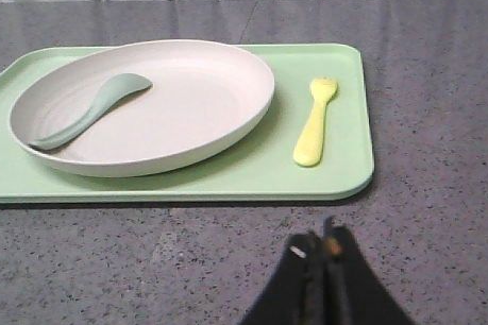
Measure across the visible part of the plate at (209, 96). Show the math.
True size ≈ 21.6 cm
Edges: (10, 129), (274, 88)
Size in the image = √((274 - 10)² + (129 - 88)²) = 267 px
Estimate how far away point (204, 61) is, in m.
0.554
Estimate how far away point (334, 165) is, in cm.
41.4
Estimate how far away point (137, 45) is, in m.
0.556
